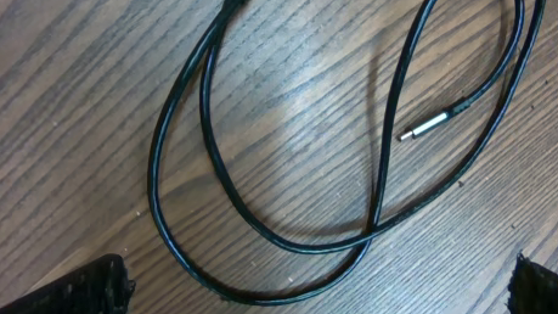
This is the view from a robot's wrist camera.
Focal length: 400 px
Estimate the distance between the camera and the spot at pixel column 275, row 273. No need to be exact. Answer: In this image, the depth of the spot at pixel column 275, row 273 is roughly 9 inches.
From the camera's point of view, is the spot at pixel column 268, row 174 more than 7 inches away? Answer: Yep.
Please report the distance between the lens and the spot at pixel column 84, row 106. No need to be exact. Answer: From the viewpoint of this photo, the spot at pixel column 84, row 106 is 8 inches away.
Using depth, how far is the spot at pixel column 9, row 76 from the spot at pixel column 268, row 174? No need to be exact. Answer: The direct distance between the spot at pixel column 9, row 76 and the spot at pixel column 268, row 174 works out to 5 inches.
